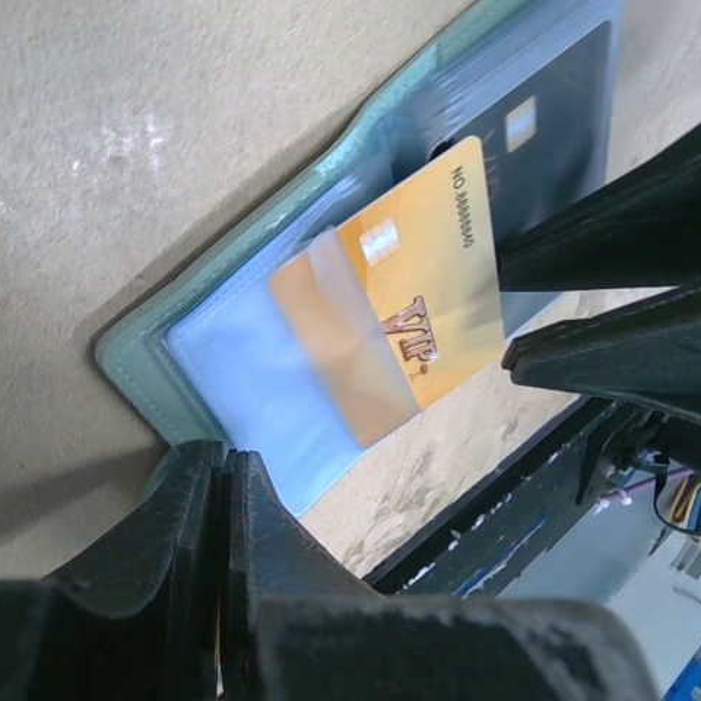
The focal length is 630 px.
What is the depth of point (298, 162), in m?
0.134
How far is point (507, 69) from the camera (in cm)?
13.4
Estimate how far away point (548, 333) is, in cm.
14.9
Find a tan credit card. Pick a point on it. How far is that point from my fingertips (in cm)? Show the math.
Where the fingertips would meet: at (226, 458), depth ≈ 14.8 cm
Tan credit card: at (384, 292), depth ≈ 14.8 cm
Forward = object depth - fingertip depth = 14.8 - 14.8 = 0.0 cm
Right of the fingertips ≈ 3.7 cm
Down from the fingertips ≈ -3.9 cm
Distance = sqrt(forward^2 + right^2 + down^2) = sqrt(0.0^2 + 3.7^2 + (-3.9)^2) = 5.4 cm
